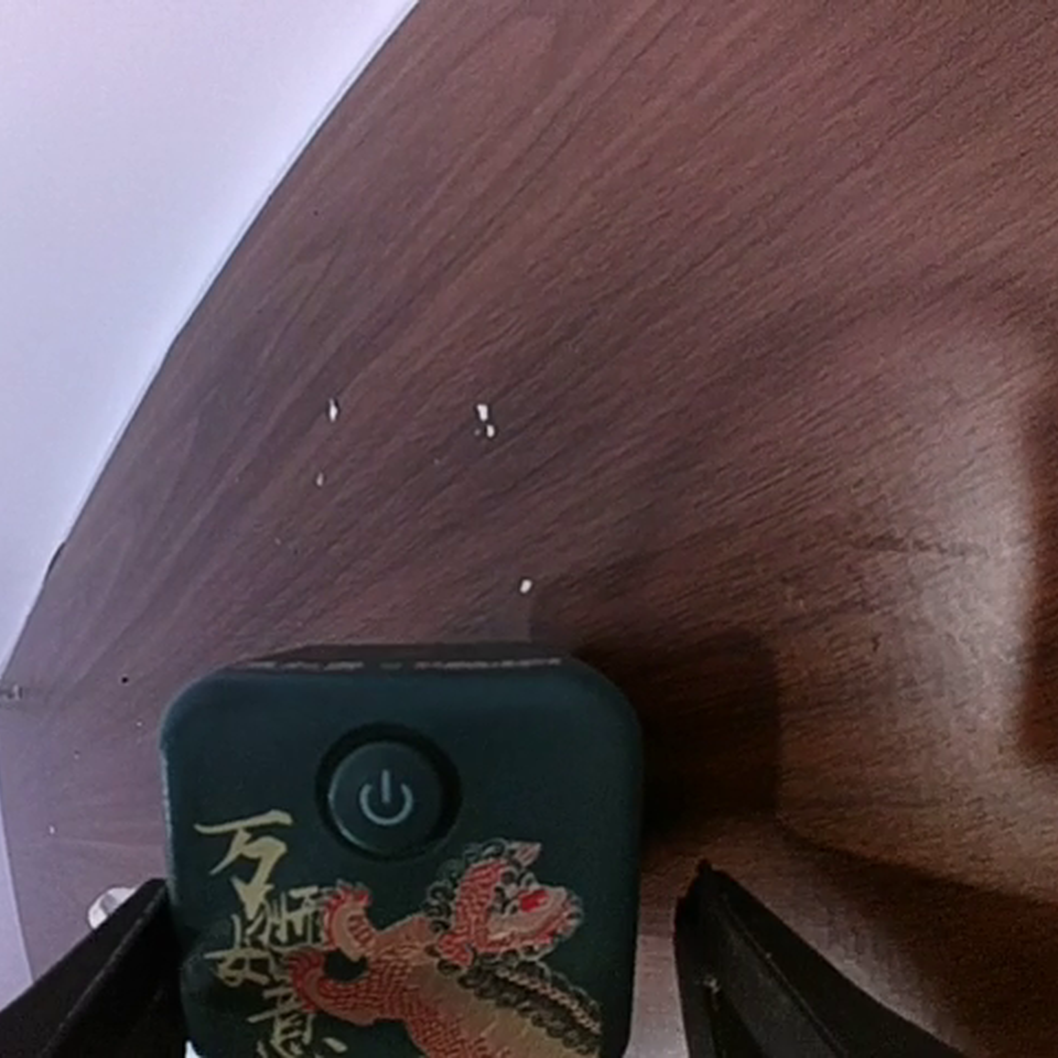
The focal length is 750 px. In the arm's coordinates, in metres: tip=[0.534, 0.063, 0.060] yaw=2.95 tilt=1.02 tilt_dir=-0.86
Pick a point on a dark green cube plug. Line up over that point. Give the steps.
Dark green cube plug: at (402, 849)
Where the gripper would land: (434, 924)
Offset right in the image ≈ 0.014 m (measured parallel to the ground, though from here the point appears left of the landing spot)
Offset up in the image ≈ 0.018 m
Image right, in the arm's axes = (cos(yaw), sin(yaw)) = (cos(2.95), sin(2.95)) = (-0.982, 0.190)
Image up, in the arm's axes = (-sin(yaw), cos(yaw)) = (-0.190, -0.982)
Move = offset right × image right + offset up × image up = 0.014 × (-0.982, 0.190) + 0.018 × (-0.190, -0.982) = (-0.017, -0.015) m
New position = tip + move = (0.534, 0.063) + (-0.017, -0.015) = (0.517, 0.048) m
Distance to move = √((-0.017)² + (-0.015)²) = 0.023 m
Lined up before the move (within 0.02 m)? 0.023 ≥ 0.02, so no
